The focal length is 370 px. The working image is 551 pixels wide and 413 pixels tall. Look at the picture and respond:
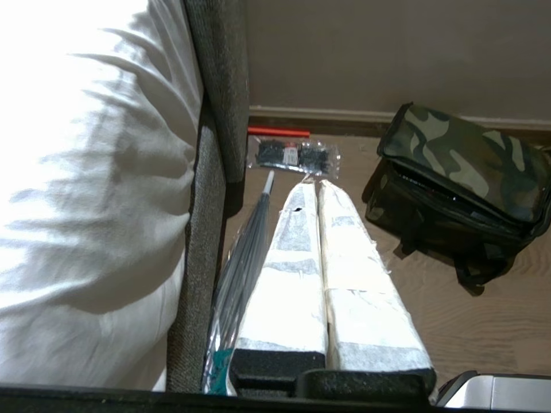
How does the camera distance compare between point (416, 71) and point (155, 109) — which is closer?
point (155, 109)

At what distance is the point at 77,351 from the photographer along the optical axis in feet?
0.70

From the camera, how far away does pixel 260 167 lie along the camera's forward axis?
917 mm

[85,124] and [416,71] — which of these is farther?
[416,71]

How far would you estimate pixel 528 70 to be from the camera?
2.569ft

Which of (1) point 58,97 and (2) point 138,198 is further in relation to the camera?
(2) point 138,198

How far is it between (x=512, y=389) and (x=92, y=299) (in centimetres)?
46.8

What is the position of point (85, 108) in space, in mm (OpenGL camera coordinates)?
(-129, 67, -255)

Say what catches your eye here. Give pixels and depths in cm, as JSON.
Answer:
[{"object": "bag", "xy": [463, 172], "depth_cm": 69.4}]

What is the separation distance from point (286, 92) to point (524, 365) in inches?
29.22

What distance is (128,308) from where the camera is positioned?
0.29 meters

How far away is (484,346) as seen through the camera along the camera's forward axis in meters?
0.70

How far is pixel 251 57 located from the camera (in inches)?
31.30

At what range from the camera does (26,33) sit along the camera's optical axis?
0.867 feet

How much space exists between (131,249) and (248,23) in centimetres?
59.1

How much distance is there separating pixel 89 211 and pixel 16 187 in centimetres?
4.1

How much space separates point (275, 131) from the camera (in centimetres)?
96.1

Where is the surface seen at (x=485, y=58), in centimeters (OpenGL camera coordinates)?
(43.4, 30.6, -76.6)
